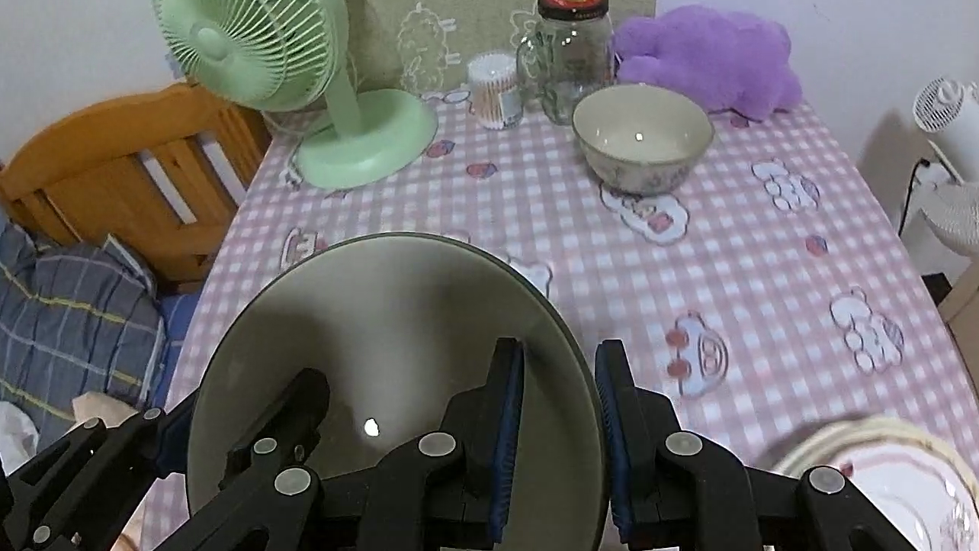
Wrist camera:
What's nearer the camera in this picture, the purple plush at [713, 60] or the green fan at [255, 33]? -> the green fan
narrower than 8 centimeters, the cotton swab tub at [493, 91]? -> yes
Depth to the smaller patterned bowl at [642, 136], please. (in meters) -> 0.448 meters
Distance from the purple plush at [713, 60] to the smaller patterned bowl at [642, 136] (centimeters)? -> 13.3 centimeters
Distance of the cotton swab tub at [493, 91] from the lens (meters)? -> 0.477 meters
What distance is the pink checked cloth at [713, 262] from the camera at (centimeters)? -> 38.0 centimeters
